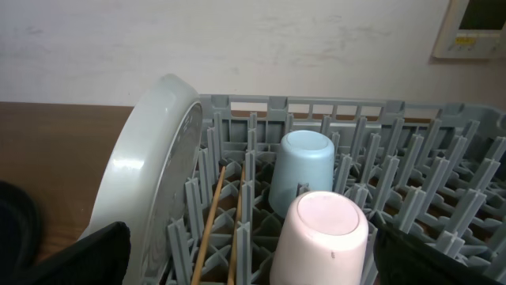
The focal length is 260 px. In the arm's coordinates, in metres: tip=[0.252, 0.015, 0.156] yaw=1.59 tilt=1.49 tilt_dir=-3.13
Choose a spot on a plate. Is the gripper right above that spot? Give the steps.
Plate: pixel (150, 165)
Spot straight below the gripper: below the picture
Offset right in the picture ≈ -0.049 m
Offset up in the picture ≈ 0.038 m
Picture right, in the arm's axes = (cos(yaw), sin(yaw)) = (cos(1.59), sin(1.59)) = (-0.019, 1.000)
Picture up, in the arm's axes = (-sin(yaw), cos(yaw)) = (-1.000, -0.019)
Move = offset right × picture right + offset up × picture up = -0.049 × (-0.019, 1.000) + 0.038 × (-1.000, -0.019) = (-0.037, -0.050) m
New position = tip + move = (0.252, 0.015) + (-0.037, -0.050) = (0.215, -0.035) m
Distance to move = √((-0.037)² + (-0.050)²) = 0.062 m
Lined up (within 0.02 m)? 0.062 ≥ 0.02, so no
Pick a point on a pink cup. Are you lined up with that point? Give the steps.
Pink cup: pixel (321, 233)
Spot straight below the gripper: below the picture
Offset right in the picture ≈ 0.048 m
Offset up in the picture ≈ 0.053 m
Picture right, in the arm's axes = (cos(yaw), sin(yaw)) = (cos(1.59), sin(1.59)) = (-0.019, 1.000)
Picture up, in the arm's axes = (-sin(yaw), cos(yaw)) = (-1.000, -0.019)
Move = offset right × picture right + offset up × picture up = 0.048 × (-0.019, 1.000) + 0.053 × (-1.000, -0.019) = (-0.054, 0.047) m
New position = tip + move = (0.252, 0.015) + (-0.054, 0.047) = (0.198, 0.062) m
Distance to move = √((-0.054)² + 0.047²) = 0.072 m
Lined up (within 0.02 m)? 0.072 ≥ 0.02, so no
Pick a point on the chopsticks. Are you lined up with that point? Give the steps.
Chopsticks: pixel (211, 218)
Spot straight below the gripper: below the picture
Offset right in the picture ≈ -0.044 m
Offset up in the picture ≈ 0.149 m
Picture right, in the arm's axes = (cos(yaw), sin(yaw)) = (cos(1.59), sin(1.59)) = (-0.019, 1.000)
Picture up, in the arm's axes = (-sin(yaw), cos(yaw)) = (-1.000, -0.019)
Move = offset right × picture right + offset up × picture up = -0.044 × (-0.019, 1.000) + 0.149 × (-1.000, -0.019) = (-0.148, -0.047) m
New position = tip + move = (0.252, 0.015) + (-0.148, -0.047) = (0.104, -0.032) m
Distance to move = √((-0.148)² + (-0.047)²) = 0.155 m
Lined up (within 0.02 m)? 0.155 ≥ 0.02, so no
